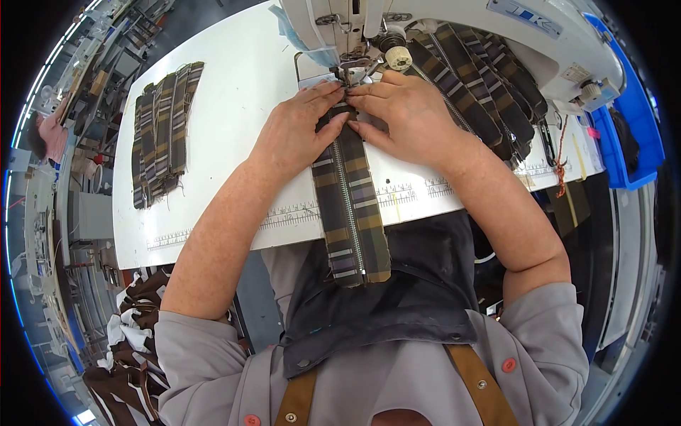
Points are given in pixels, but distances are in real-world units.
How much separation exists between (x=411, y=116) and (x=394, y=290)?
263 millimetres

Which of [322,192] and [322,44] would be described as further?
[322,192]

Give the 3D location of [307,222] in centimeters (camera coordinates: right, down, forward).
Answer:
(-3.8, 0.6, 25.9)

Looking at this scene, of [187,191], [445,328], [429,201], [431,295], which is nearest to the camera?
[445,328]

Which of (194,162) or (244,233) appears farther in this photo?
(194,162)

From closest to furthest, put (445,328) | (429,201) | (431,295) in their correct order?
1. (445,328)
2. (429,201)
3. (431,295)

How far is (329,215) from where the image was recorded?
253 millimetres

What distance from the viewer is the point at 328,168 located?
0.26 meters

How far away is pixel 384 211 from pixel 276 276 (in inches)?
11.87

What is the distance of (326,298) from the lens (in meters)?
0.36

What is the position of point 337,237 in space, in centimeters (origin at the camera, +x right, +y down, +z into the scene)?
(-0.4, 2.3, 25.4)

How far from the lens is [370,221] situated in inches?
9.79

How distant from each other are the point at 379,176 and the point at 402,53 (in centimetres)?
14.9

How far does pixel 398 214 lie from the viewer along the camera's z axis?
0.824ft

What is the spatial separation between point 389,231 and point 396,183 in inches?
9.87

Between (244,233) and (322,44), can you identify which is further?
(244,233)

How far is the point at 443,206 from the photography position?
24.7cm

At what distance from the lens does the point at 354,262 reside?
25.5cm

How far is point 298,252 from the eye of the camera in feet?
1.43

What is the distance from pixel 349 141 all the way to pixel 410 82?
0.10 meters

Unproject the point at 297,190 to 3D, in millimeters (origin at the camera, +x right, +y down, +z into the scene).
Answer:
(-52, -32, 263)

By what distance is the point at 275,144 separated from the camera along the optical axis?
21.3 cm

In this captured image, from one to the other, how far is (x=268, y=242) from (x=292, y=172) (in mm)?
94
